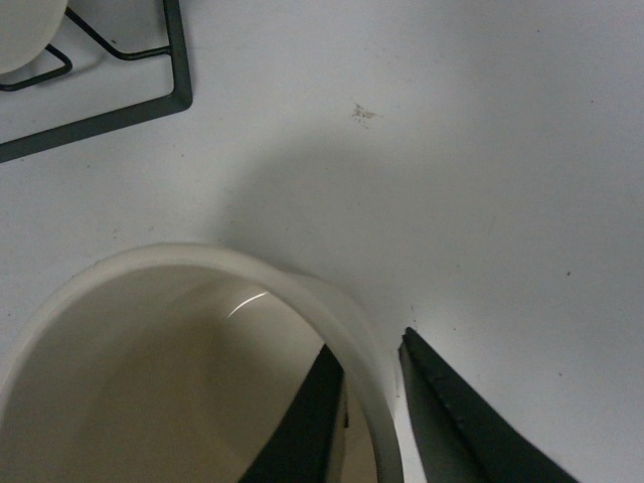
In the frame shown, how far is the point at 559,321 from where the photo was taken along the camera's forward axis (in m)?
0.151

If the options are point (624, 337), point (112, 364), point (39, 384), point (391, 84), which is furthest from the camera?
point (391, 84)

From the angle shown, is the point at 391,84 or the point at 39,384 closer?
the point at 39,384

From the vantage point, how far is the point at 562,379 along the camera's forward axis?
14.9 cm

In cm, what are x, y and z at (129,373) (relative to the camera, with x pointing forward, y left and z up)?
(12.3, 6.0, -4.0)

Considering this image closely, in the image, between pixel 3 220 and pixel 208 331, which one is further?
pixel 3 220

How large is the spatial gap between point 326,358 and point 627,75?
167mm

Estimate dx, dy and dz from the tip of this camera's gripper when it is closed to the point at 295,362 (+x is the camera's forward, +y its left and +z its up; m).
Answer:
(0.066, 0.019, -0.026)

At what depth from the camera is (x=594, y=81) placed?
0.159m

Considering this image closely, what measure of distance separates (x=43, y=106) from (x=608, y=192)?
26.2cm

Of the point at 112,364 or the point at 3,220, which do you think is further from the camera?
the point at 3,220

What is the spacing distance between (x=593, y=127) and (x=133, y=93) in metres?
0.203

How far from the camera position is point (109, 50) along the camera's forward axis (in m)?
0.189

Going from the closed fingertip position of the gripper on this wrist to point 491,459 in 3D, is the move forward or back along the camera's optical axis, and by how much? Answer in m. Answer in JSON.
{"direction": "back", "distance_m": 0.037}

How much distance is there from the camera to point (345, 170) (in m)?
0.174

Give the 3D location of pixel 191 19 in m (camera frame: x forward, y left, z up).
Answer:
(0.200, 0.066, 0.114)

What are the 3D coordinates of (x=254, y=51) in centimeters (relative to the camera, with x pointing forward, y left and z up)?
(19.0, 3.3, 9.3)

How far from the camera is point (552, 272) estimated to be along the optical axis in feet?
0.503

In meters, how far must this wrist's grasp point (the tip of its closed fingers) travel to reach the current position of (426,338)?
0.070

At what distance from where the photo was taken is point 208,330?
16.4 centimetres

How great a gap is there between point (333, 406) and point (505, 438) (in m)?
0.029

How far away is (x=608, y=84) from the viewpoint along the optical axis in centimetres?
15.7

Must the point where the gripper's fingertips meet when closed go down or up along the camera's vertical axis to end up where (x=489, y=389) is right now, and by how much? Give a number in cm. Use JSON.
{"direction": "down", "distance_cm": 3.3}

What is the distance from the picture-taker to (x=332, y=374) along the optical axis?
0.078 metres

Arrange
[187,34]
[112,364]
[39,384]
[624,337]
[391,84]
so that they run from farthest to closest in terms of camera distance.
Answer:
[187,34], [391,84], [624,337], [112,364], [39,384]

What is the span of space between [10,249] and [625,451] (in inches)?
11.24

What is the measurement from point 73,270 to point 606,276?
234mm
